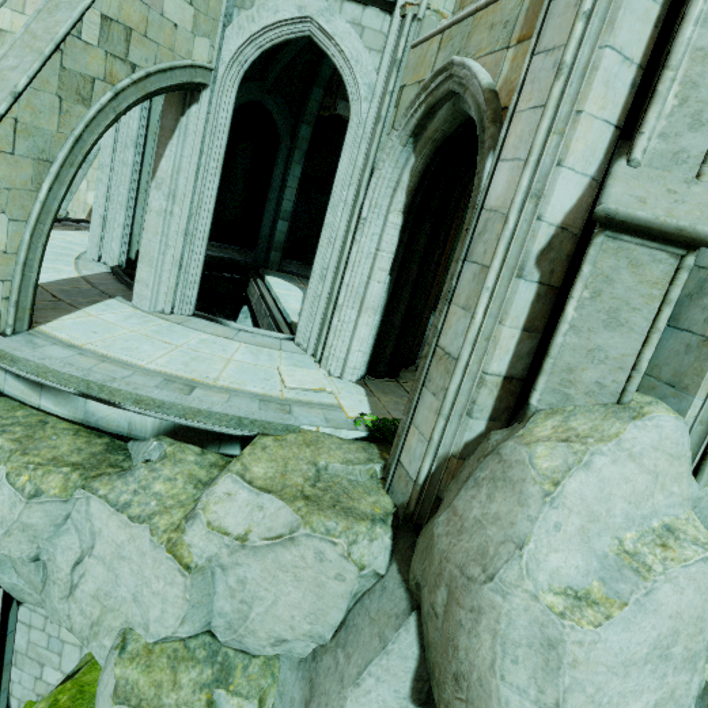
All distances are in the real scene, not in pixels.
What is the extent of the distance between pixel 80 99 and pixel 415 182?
4850mm

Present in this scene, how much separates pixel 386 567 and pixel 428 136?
223 inches

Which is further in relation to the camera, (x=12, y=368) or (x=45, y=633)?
(x=45, y=633)

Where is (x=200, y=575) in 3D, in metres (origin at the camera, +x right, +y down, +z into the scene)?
(-1.57, 2.27, 4.78)

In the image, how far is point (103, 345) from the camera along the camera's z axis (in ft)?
22.1

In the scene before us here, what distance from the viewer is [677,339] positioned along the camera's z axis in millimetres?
3535

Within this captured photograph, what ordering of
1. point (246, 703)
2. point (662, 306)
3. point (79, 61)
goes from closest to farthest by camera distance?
1. point (662, 306)
2. point (246, 703)
3. point (79, 61)

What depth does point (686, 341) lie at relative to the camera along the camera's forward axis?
3463mm

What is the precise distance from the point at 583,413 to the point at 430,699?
2.94 m

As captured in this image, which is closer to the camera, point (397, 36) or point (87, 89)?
point (87, 89)

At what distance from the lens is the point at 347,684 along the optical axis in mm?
4113

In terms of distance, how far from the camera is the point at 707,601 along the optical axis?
2.91m

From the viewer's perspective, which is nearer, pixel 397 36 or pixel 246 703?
pixel 246 703

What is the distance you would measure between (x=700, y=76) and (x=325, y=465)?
16.8 feet

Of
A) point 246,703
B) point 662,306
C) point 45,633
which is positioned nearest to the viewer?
point 662,306

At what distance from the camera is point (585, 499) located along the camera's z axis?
2979 millimetres

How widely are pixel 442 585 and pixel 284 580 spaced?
1847 millimetres

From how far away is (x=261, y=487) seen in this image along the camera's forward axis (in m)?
4.93

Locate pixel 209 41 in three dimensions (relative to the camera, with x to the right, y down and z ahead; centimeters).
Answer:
(-242, -530, 710)

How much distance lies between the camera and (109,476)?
531cm

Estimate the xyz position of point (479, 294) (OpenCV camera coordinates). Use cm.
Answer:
(122, -59, 412)

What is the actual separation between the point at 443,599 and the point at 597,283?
2711 millimetres

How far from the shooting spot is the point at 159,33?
250 inches
